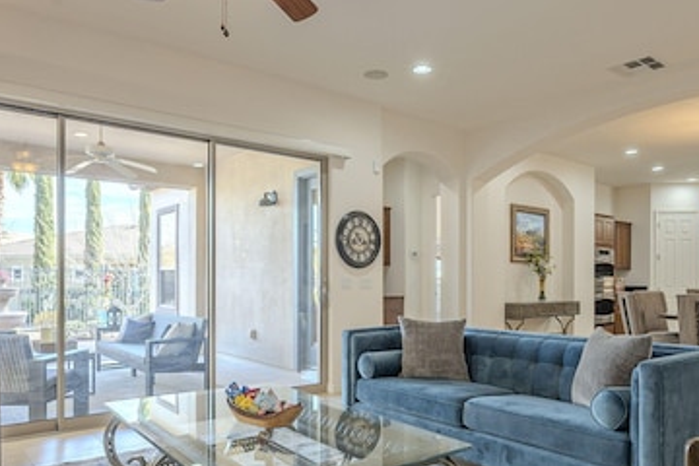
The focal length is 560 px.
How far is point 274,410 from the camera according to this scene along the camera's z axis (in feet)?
7.83

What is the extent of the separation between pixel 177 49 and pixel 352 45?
1.37 metres

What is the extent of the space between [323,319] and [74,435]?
2372mm

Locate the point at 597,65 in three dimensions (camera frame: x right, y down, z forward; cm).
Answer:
(208, -138, 475)

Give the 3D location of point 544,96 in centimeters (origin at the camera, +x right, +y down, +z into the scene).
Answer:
(194, -133, 562)

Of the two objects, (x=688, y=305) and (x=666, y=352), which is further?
(x=688, y=305)

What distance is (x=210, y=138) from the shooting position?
496 cm

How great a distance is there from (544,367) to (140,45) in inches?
147

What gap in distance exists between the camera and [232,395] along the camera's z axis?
2.61 m

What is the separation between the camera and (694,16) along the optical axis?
385 cm

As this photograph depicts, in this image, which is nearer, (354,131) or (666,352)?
(666,352)

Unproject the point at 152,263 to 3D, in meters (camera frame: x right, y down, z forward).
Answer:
(-1.69, 0.28, 4.91)

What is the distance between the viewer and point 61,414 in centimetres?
411

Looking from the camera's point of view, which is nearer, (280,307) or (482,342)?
(482,342)

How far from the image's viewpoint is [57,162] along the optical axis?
430 cm

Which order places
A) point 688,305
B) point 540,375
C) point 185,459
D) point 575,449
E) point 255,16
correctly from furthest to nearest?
point 688,305 → point 255,16 → point 540,375 → point 575,449 → point 185,459

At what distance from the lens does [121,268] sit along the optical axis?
15.2 feet

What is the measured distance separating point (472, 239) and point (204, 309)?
328 centimetres

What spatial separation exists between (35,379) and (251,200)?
313 centimetres

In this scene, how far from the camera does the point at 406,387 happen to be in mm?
3509

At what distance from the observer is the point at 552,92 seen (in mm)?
5497

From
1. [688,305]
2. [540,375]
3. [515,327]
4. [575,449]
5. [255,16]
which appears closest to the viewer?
[575,449]

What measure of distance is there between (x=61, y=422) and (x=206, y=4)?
10.2 feet
